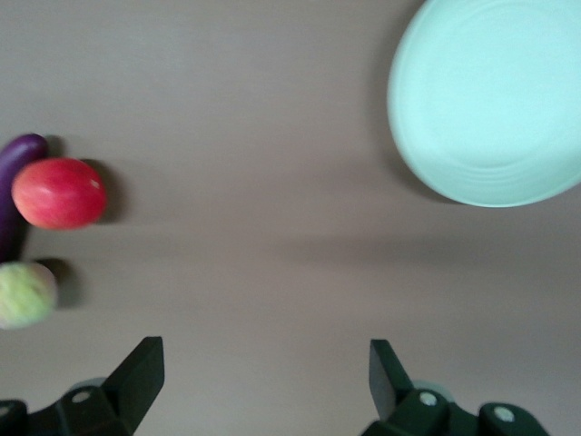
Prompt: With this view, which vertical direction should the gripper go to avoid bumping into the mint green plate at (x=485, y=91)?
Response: down

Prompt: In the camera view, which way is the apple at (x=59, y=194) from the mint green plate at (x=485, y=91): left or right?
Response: left

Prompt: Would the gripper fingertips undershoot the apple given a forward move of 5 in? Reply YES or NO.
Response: YES

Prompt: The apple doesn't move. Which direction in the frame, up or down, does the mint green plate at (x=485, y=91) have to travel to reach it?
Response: down

